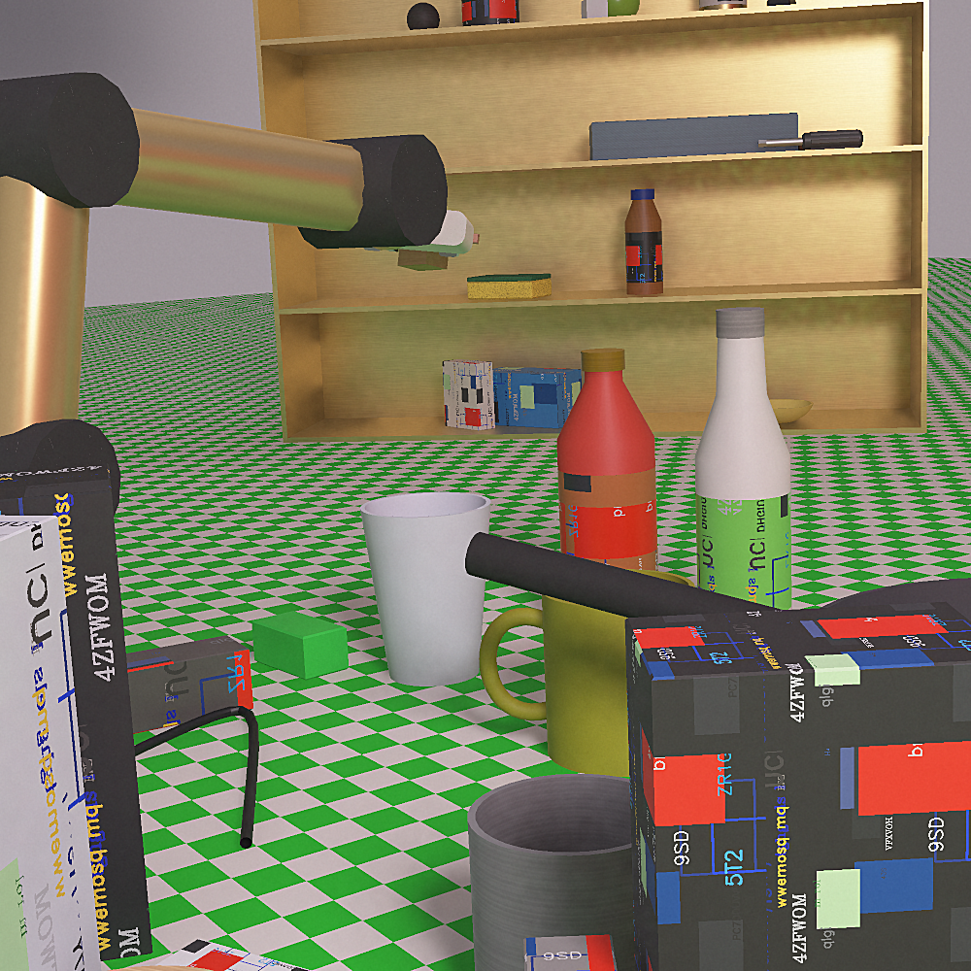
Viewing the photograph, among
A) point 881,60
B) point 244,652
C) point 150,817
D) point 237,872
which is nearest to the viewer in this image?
point 237,872

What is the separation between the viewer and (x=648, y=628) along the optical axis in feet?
1.528

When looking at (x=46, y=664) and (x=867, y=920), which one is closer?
(x=867, y=920)

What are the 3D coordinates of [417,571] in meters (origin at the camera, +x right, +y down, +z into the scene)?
(-0.043, 0.054, 0.984)

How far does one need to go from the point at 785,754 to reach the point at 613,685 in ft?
1.330

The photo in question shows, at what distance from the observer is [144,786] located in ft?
2.803

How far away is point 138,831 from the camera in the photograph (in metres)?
0.650

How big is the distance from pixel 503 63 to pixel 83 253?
1179 millimetres

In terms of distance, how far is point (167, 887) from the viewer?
72.4 cm

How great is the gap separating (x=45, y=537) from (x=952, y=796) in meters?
0.325

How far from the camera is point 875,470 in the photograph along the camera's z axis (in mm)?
1682

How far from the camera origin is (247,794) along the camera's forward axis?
81.9 centimetres

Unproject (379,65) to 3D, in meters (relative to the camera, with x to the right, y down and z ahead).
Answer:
(-0.144, -0.570, 2.126)

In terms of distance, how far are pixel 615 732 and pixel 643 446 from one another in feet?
0.916

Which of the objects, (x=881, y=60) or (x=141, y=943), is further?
(x=881, y=60)

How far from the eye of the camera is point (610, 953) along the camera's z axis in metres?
0.472

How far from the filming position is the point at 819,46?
6.615 ft
